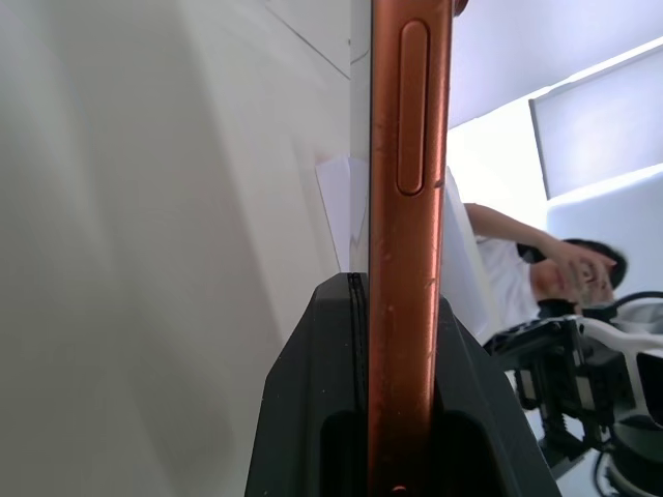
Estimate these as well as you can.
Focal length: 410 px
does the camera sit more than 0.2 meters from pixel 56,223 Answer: nope
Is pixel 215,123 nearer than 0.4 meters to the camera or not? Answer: yep
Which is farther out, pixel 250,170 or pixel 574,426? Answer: pixel 574,426
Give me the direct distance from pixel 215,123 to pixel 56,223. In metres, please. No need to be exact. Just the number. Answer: 0.09
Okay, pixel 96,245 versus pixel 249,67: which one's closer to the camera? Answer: pixel 96,245
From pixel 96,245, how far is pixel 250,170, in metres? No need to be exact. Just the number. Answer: 0.09
